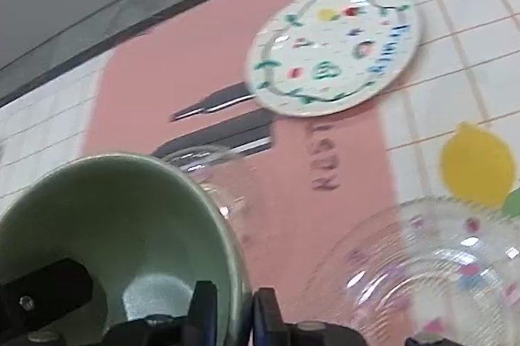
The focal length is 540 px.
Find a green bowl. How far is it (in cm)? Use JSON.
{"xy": [123, 215], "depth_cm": 16.5}
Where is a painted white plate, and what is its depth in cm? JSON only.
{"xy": [329, 51], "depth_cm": 41.5}
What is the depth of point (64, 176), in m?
0.159
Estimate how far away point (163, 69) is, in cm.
53.0
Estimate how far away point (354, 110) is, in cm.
37.6
